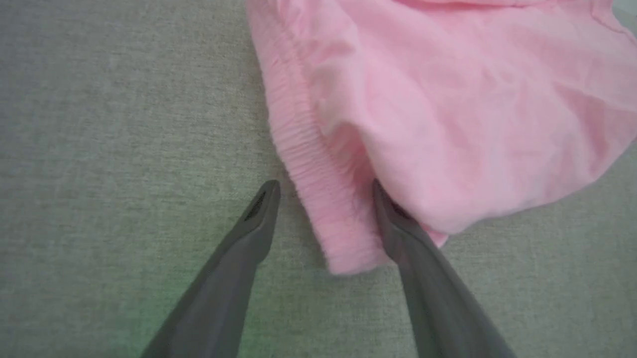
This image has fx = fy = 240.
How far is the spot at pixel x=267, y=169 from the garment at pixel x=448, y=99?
~0.08 m
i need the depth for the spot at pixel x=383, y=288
~0.10 m
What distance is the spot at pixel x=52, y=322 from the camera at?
~0.08 m
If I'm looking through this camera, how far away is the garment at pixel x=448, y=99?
~0.10 m
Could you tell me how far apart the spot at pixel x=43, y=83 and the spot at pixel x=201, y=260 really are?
~0.11 m
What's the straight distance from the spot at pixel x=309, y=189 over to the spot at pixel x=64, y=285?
~0.09 m
